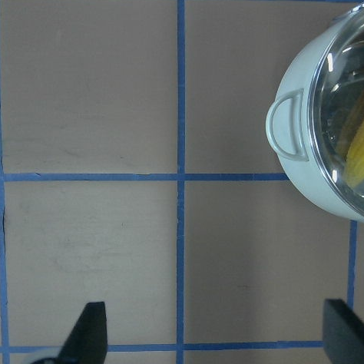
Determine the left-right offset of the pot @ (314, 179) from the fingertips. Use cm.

12.4 right

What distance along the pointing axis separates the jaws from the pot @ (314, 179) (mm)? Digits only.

216

